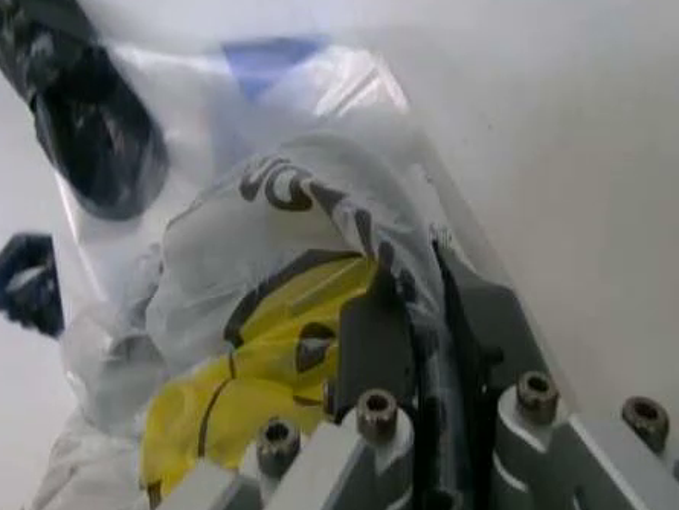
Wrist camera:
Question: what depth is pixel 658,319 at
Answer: 360 millimeters

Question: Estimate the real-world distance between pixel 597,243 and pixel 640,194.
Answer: 37 millimeters

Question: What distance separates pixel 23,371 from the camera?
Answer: 357 millimeters

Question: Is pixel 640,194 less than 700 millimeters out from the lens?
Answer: yes

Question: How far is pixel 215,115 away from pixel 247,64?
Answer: 30 millimeters

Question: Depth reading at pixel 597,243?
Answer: 342 millimeters

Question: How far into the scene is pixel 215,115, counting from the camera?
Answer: 291 millimeters

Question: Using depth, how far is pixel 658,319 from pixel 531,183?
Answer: 137 millimeters

